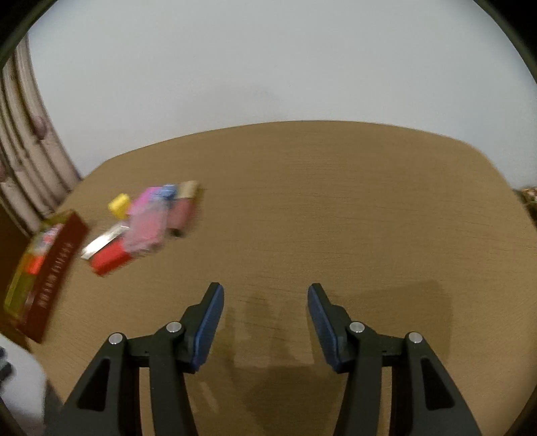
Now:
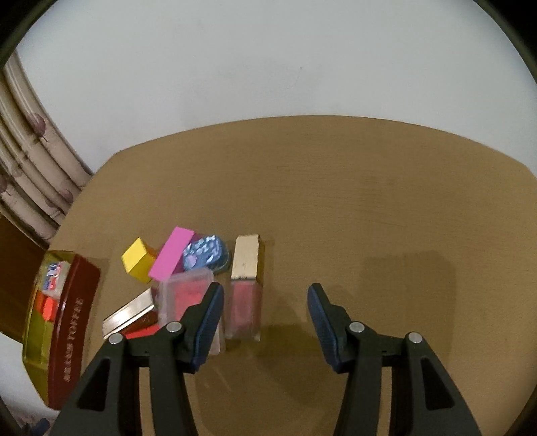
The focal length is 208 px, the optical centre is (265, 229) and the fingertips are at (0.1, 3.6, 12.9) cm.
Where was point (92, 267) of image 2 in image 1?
[82, 222]
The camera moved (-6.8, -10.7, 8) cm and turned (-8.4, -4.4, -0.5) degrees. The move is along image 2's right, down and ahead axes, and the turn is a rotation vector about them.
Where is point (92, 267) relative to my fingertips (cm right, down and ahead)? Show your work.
Same point in image 1: (82, 222)
Lens distortion: too large to triangulate
Depth ≈ 20.2 cm
Right of the camera ≈ -23.2 cm
Down from the camera ≈ 5.0 cm
Offset = (right, down, depth) - fingertips = (-23.2, 5.0, 20.2) - (0.1, 3.6, 12.9) = (-23.3, 1.4, 7.3) cm
Is that point where the fingertips would close? no
